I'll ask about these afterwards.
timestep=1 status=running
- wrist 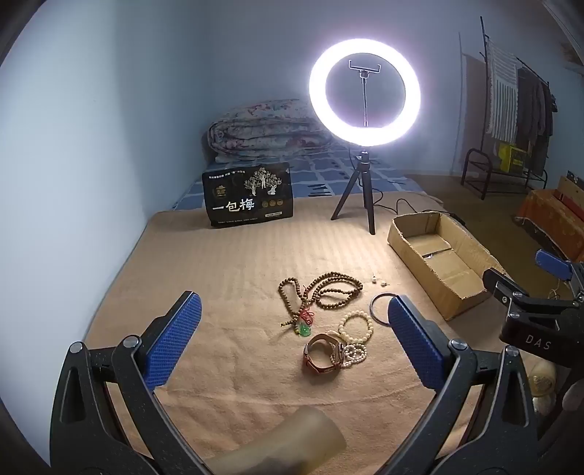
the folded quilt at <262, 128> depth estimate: 1141 mm
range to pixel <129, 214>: 525 mm
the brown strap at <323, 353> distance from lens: 295 mm
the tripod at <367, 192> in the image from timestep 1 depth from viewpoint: 537 mm
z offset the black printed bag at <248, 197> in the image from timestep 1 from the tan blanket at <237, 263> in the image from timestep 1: 109 mm
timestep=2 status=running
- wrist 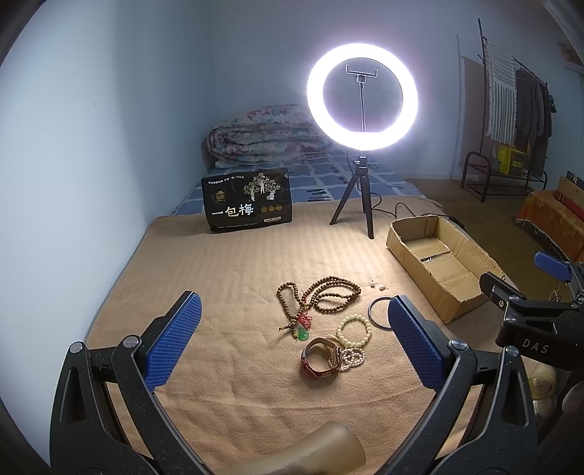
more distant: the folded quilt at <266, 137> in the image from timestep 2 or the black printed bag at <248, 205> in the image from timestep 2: the folded quilt
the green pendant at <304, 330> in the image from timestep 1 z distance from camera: 329 mm
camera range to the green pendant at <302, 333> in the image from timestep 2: 329 mm
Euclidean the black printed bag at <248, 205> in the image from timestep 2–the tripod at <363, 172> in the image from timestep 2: 311 mm
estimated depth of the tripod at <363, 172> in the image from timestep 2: 528 mm
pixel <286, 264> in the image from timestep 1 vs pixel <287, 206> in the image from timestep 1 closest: pixel <286, 264> in the image from timestep 1
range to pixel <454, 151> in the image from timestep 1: 1726 mm
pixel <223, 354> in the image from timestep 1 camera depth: 296 mm
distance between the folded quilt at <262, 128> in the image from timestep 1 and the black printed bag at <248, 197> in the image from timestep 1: 732 mm
